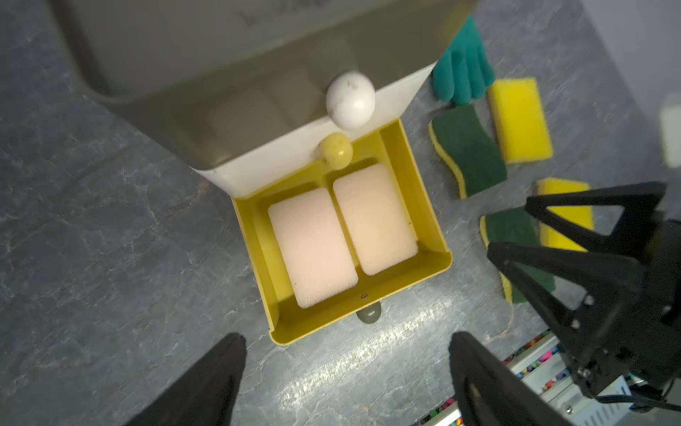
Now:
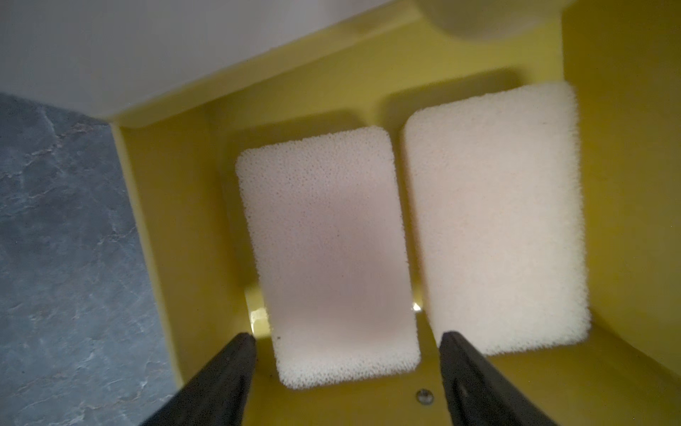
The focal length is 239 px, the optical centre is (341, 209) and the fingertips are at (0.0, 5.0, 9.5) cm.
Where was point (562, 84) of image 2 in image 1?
[387, 161]
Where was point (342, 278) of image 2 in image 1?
[319, 249]
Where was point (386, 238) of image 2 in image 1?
[334, 229]
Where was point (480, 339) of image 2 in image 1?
[380, 264]
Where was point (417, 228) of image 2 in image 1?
[345, 224]
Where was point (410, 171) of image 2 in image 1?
[338, 202]
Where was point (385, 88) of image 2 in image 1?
[324, 171]
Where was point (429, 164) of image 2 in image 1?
[344, 198]
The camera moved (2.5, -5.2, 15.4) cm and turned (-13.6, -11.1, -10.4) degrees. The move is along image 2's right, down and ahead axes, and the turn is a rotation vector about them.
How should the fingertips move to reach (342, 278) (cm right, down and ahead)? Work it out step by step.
In image 1: (319, 249)
Lens distortion: small
Without the rotation = (319, 249) rotated by (13.6, 11.1, 10.4) degrees = (364, 192)
Parallax in y = 192 - 278 = -86 px
Pixels from centre = 192 - 209 = -17 px
Depth = (focal length × move down - pixels from centre × move ahead) / parallax = (239 × (-5.2) - (-17) × 15.4) / (-86) = (-1242.8 - (-261.8)) / (-86) = -981 / (-86) = 11.4 cm
Right of the camera ≈ 0.0 cm
Down from the camera ≈ 3.1 cm
From the fingertips = (right, down, depth) - fingertips = (0.0, 3.1, 11.4) - (0.0, 5.0, 9.5) = (0.0, -1.9, 1.9) cm
Between the fingers? no
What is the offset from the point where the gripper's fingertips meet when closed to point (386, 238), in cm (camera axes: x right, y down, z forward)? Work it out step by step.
In image 1: (334, 229)
Lens distortion: small
Without the rotation = (334, 229) rotated by (13.6, 11.1, 10.4) degrees = (382, 175)
Parallax in y = 175 - 238 = -63 px
Pixels from centre = 175 - 209 = -34 px
Depth = (focal length × move down - pixels from centre × move ahead) / parallax = (239 × (-5.2) - (-34) × 15.4) / (-63) = (-1242.8 - (-523.6)) / (-63) = -719.2 / (-63) = 11.4 cm
Right of the camera = (x - centre x) × depth / focal length = (386 - 341) × 11.4 / 239 = 2.1 cm
Down from the camera = (y - centre y) × depth / focal length = (238 - 209) × 11.4 / 239 = 1.4 cm
From the fingertips = (right, down, depth) - fingertips = (2.1, 1.4, 11.4) - (0.0, 5.0, 9.5) = (2.1, -3.6, 1.9) cm
Between the fingers? no
